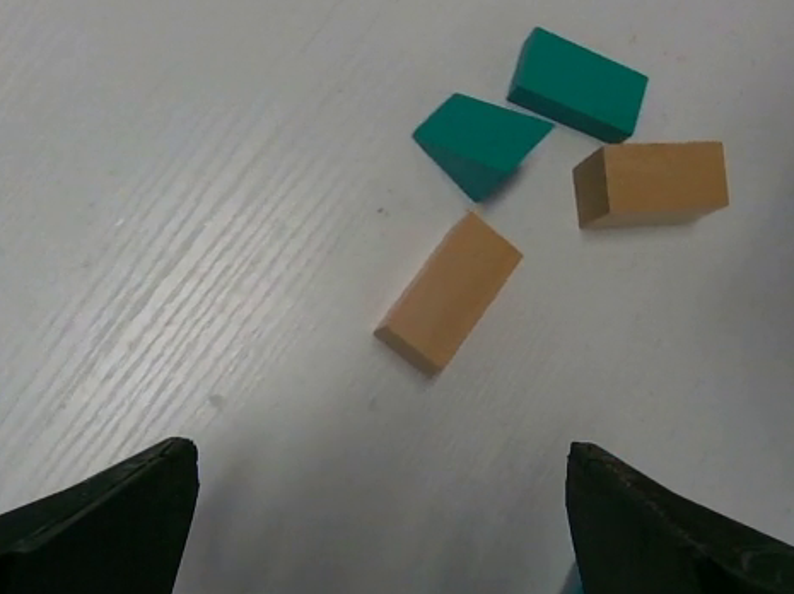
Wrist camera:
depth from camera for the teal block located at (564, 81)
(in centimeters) About 24.8 cm.
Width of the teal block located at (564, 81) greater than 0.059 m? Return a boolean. False
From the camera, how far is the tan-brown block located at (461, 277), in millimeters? I'd say 225 mm.
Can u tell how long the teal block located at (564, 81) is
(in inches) Looks like 2.0 in.
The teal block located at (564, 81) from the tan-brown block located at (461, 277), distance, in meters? That's roughly 0.090 m.
